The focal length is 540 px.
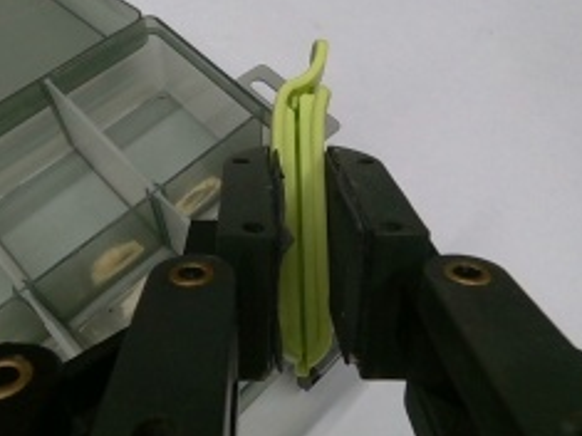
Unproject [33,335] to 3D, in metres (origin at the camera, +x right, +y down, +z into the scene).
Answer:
(-0.083, 0.038, 0.170)

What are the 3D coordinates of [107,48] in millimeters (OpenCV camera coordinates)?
(-69, -64, 196)

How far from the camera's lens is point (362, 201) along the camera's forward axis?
0.086 meters

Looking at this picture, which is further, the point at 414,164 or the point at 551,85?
the point at 551,85

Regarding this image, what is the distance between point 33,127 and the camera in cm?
20.1

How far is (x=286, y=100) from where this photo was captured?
9.6cm

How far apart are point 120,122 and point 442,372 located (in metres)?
0.190

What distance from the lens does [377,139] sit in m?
0.232

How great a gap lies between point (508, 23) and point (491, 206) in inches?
4.34

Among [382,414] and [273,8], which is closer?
[382,414]

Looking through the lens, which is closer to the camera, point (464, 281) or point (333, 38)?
point (464, 281)

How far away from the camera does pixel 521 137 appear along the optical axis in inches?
9.38

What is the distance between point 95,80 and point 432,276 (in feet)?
0.572

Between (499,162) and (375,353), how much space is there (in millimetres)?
170

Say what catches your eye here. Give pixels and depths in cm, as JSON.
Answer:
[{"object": "yellow-green clip", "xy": [303, 221], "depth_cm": 9.7}]

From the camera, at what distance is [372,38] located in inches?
10.26

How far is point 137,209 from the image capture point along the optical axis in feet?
0.543

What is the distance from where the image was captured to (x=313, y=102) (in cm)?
9.6
